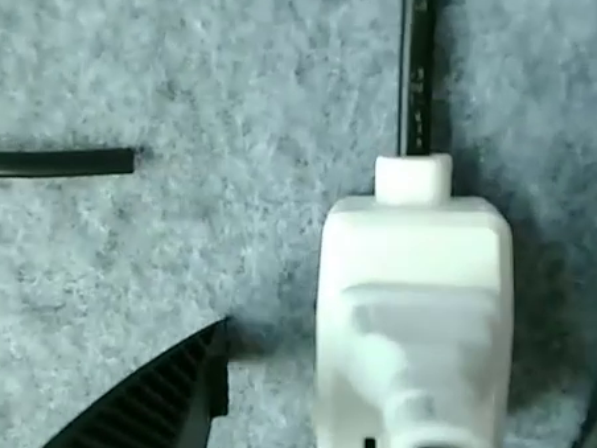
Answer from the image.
(1) Which one is farther, camera-wise: the point at 163,288 or the point at 596,49?
Solution: point at 163,288
(2) Depth-wise, which is further back, the point at 193,274 or the white boxy outlet socket located at 412,323?
Solution: point at 193,274
(3) how far away is the white boxy outlet socket located at 412,323 from the point at 584,198
Give it in centimeters. Just the number.
Solution: 3.6
(4) How far are the point at 488,335 and the point at 596,49 from each other (centimeters)? Just the number.
Solution: 4.5
(5) How far does the point at 406,86 lie from the point of view of this shot (centimeters)? Just the number.
Solution: 9.5
(6) Find the distance between the point at 218,354 and the camera. Give it in centimeters. Just the number.
Solution: 10.7
